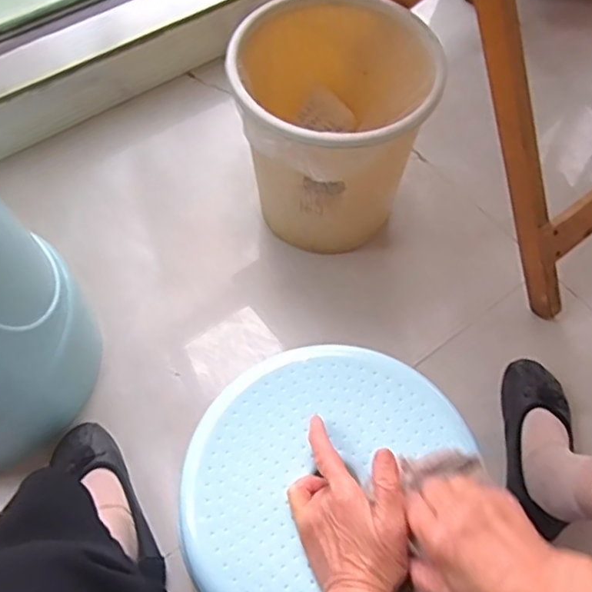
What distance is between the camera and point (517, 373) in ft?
2.527

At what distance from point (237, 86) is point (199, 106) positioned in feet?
1.142

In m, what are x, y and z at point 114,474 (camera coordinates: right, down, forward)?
(-0.208, 0.205, 0.699)

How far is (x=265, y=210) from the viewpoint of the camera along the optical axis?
88.8 cm

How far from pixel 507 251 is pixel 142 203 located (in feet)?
1.780

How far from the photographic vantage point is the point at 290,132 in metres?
0.652

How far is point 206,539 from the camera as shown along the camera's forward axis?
1.537 ft

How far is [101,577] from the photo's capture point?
1.108ft

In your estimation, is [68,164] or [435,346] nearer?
[435,346]

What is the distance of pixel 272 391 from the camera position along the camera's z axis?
0.525m

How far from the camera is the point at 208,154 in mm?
963

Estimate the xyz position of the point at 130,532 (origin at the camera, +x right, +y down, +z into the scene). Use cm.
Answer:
(-17.7, 25.3, 65.2)

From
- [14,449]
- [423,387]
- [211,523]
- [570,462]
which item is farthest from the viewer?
[14,449]

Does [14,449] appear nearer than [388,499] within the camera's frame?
No

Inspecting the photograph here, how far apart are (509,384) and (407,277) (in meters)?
0.206

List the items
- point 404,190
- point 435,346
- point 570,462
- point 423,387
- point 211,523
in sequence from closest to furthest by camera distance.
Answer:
1. point 211,523
2. point 423,387
3. point 570,462
4. point 435,346
5. point 404,190

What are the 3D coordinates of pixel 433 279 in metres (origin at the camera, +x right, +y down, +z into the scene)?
(0.199, -0.024, 0.867)

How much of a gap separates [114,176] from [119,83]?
0.160 meters

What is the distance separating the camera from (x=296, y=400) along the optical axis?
0.522 meters

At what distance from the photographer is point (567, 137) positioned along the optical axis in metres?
1.764

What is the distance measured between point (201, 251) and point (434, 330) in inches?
14.12

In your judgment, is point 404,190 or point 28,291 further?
point 404,190

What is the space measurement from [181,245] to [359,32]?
390 mm
